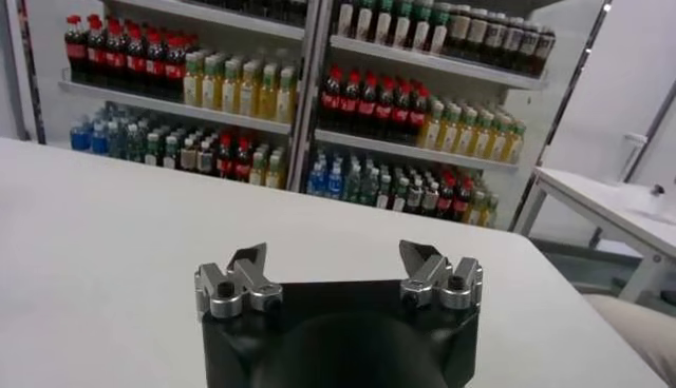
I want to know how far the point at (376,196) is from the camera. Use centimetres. The depth is 154.3 centimetres.
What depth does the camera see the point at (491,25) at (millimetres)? 1307 millimetres, roughly.
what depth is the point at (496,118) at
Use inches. 56.5 inches or so.
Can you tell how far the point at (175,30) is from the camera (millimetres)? Depth: 1528 millimetres.
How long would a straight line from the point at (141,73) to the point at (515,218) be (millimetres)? roughly 1631 millimetres
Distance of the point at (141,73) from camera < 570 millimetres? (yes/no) no
